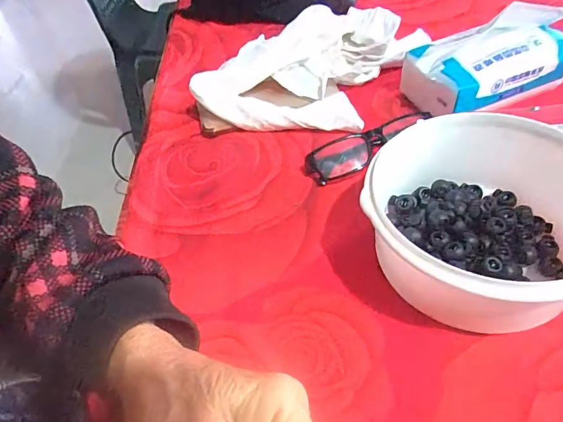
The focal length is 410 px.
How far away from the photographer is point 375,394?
255 millimetres

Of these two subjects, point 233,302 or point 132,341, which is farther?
point 233,302

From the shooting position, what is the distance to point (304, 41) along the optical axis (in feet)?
1.597

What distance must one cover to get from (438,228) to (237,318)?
0.166 metres

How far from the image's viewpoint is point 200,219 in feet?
1.218

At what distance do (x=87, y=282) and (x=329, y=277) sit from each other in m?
0.171

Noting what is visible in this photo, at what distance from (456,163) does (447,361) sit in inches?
6.65

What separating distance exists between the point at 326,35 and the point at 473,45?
0.162 m

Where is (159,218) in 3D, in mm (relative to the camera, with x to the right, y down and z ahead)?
(-109, 7, 377)

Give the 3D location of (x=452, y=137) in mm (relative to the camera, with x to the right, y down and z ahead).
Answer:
(140, -60, 331)

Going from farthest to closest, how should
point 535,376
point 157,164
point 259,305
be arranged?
point 157,164 > point 259,305 > point 535,376

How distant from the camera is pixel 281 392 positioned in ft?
0.565

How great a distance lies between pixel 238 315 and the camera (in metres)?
0.307

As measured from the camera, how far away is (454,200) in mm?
322

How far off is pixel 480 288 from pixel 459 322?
56mm

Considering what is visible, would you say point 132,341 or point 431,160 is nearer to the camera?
point 132,341

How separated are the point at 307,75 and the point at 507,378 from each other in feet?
1.215

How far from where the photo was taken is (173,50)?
0.614 meters

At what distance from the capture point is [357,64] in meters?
0.502

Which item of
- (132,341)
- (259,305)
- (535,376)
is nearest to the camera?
(132,341)

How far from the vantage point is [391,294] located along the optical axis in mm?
303

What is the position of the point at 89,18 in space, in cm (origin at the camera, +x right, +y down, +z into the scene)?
(-102.2, -102.3, 229.1)

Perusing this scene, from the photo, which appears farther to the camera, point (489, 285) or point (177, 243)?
point (177, 243)
